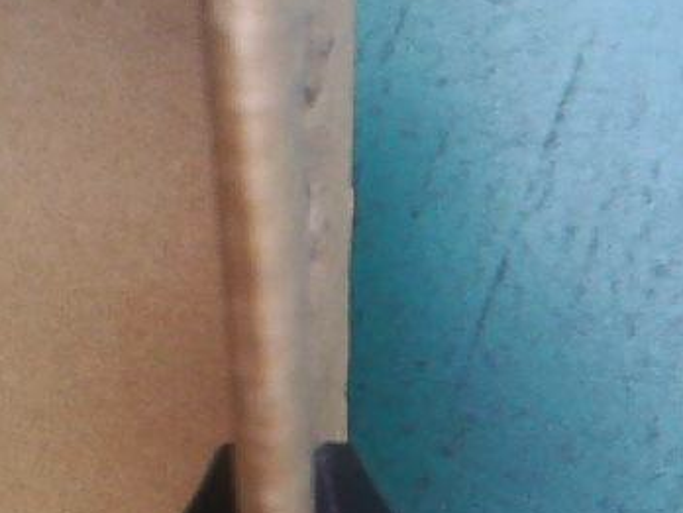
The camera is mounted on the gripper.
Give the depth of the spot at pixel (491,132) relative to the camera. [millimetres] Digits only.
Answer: 253
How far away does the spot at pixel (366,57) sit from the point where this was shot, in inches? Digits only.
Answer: 10.2
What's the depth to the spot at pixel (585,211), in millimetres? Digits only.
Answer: 248
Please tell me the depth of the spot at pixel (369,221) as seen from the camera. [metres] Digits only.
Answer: 0.256
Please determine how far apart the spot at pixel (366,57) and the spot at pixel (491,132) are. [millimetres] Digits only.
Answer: 39
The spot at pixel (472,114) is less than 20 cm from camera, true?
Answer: no
